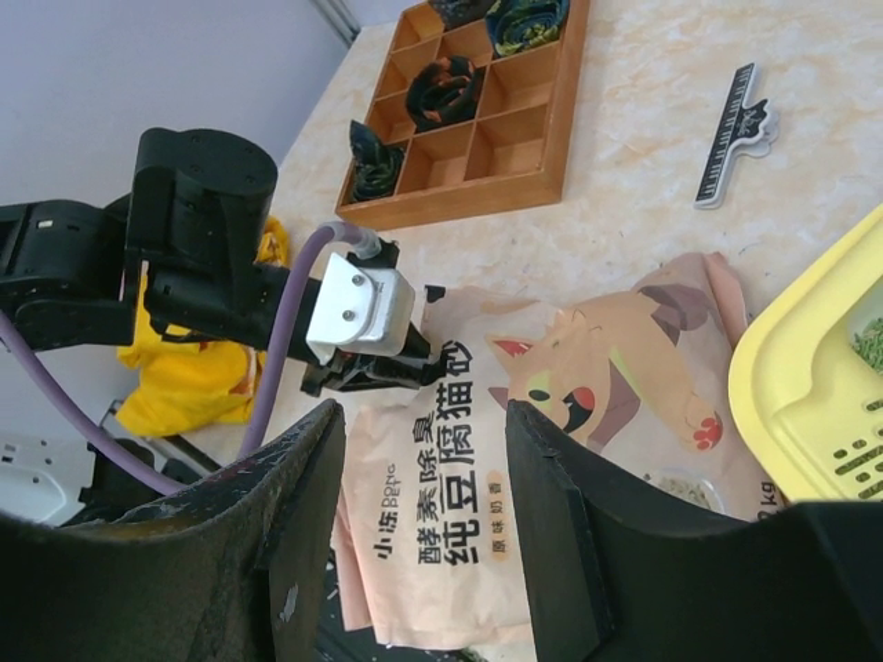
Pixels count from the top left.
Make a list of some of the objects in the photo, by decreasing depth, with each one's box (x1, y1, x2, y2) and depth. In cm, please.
- yellow cloth: [117, 217, 288, 436]; 65.5 cm
- dark rolled strap: [406, 57, 483, 131]; 60.7 cm
- dark rolled strap: [349, 121, 404, 203]; 60.5 cm
- wooden compartment box: [335, 0, 589, 230]; 58.2 cm
- black and white comb: [694, 63, 778, 208]; 43.3 cm
- yellow plastic basket: [730, 205, 883, 501]; 26.8 cm

